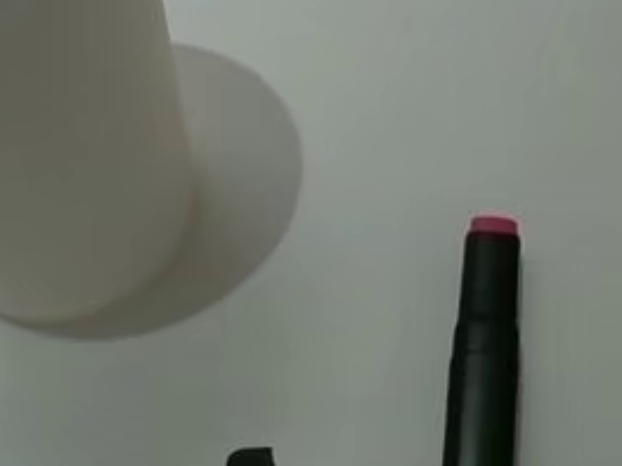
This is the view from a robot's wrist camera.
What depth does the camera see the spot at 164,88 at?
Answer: approx. 20.5 cm
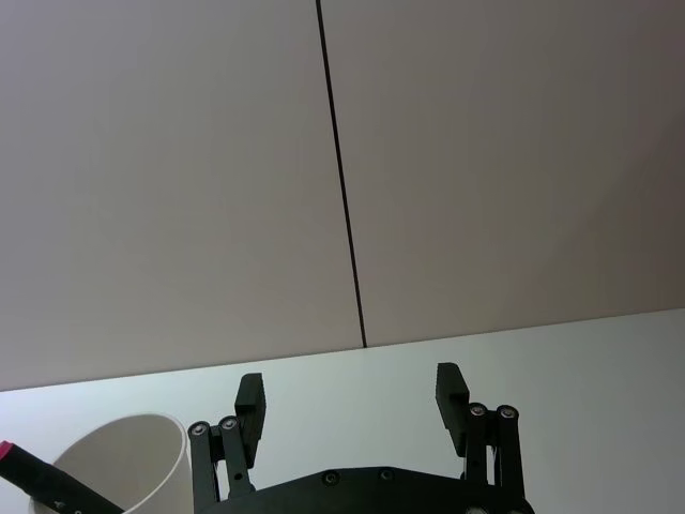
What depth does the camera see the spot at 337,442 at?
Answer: approx. 40.7 cm
